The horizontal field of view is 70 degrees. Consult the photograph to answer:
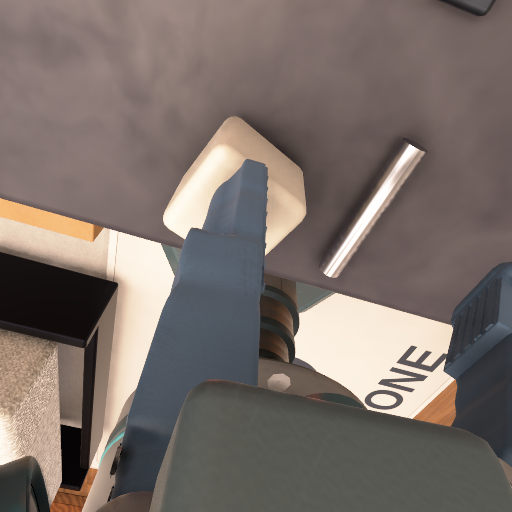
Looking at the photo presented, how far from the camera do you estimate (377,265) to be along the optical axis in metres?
0.23

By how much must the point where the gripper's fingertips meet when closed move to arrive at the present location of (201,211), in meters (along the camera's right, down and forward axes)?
(-0.025, 0.004, 0.009)

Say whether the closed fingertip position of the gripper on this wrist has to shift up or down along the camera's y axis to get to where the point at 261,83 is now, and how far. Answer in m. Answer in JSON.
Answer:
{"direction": "up", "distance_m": 0.059}

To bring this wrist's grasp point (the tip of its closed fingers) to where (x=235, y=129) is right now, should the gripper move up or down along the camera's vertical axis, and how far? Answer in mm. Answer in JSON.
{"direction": "up", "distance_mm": 34}

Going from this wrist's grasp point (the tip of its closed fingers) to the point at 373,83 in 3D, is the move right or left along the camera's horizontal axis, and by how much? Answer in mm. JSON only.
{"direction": "right", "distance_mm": 54}

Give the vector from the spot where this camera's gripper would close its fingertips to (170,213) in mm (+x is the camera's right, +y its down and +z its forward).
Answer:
(-39, 4, 13)

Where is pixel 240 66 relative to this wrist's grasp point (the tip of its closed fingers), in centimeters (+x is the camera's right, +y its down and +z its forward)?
(-0.8, -6.5, 2.0)

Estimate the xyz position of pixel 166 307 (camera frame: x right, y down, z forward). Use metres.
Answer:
(-0.018, 0.010, 0.071)

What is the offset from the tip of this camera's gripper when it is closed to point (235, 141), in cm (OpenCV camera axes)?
(-0.9, -2.5, 0.3)

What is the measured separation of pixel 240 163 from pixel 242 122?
1.54 inches

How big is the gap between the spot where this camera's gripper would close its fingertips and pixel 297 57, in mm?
71

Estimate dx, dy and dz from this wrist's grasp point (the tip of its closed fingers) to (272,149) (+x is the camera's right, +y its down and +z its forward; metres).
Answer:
(0.007, -0.029, 0.030)

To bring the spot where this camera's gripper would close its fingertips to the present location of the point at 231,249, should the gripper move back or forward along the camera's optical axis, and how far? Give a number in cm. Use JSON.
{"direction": "back", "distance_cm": 5.9}

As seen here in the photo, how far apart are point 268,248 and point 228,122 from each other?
0.202 ft

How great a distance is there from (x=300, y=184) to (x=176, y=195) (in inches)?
2.28

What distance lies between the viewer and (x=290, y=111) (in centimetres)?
17.9

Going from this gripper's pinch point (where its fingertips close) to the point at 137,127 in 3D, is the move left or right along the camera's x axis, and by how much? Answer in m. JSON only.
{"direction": "left", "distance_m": 0.062}

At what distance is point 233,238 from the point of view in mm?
94

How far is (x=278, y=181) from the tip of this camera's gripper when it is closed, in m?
0.01

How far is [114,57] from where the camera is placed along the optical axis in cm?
17.0
